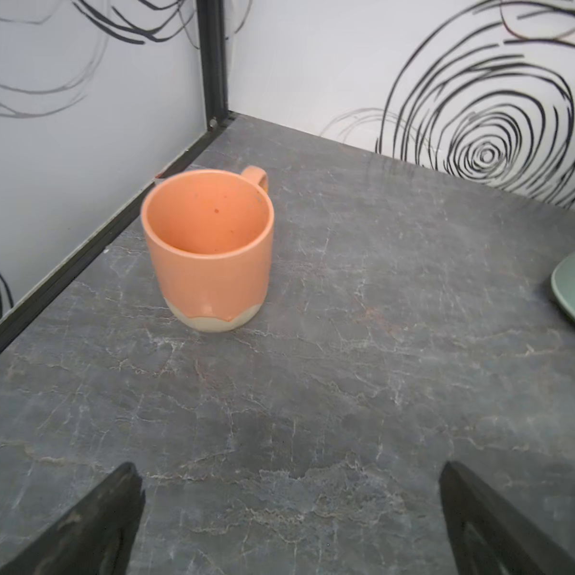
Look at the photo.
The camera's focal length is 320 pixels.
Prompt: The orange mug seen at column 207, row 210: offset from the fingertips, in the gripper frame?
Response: 6.7 cm to the left, then 2.4 cm up, then 20.1 cm forward.

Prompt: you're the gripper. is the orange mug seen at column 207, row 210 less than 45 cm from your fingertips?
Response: Yes.

